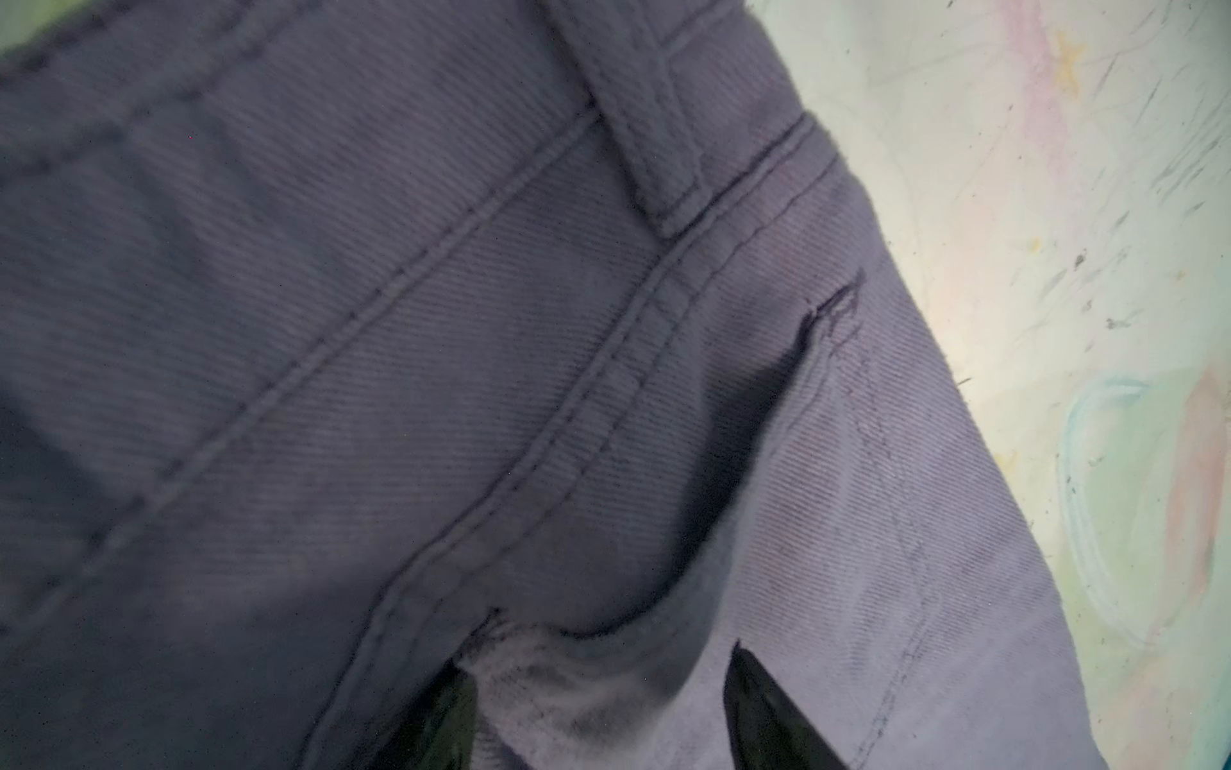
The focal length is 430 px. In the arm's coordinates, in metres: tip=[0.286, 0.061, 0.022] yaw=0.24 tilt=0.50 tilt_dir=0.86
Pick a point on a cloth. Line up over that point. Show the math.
Cloth: pixel (472, 370)
Spot straight below the gripper: (599, 633)
Offset right in the image ≈ -0.025 m
Offset up in the image ≈ 0.058 m
Image right, in the arm's axes = (cos(yaw), sin(yaw)) = (cos(0.24), sin(0.24)) = (0.971, 0.238)
Image up, in the arm's axes = (-sin(yaw), cos(yaw)) = (-0.238, 0.971)
Move = offset right × image right + offset up × image up = -0.025 × (0.971, 0.238) + 0.058 × (-0.238, 0.971) = (-0.038, 0.050) m
Goal = tip + move = (0.286, 0.061) + (-0.038, 0.050) = (0.248, 0.111) m
Distance to move = √((-0.038)² + 0.050²) = 0.063 m
Lined up to begin with (within 0.02 m)? 0.063 ≥ 0.02, so no
